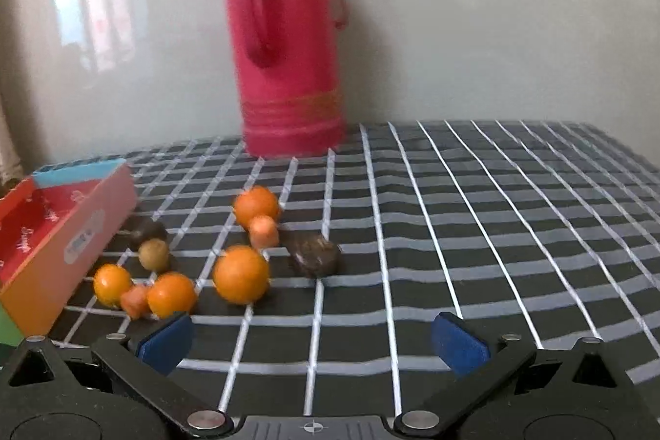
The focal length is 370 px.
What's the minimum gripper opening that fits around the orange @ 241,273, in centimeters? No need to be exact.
roughly 4 cm
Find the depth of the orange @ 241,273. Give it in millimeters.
The depth is 233 mm.
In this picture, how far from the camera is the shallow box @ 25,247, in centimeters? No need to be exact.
34 cm or so.
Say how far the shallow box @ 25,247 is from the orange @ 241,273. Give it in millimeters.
Somewhere around 319 mm.
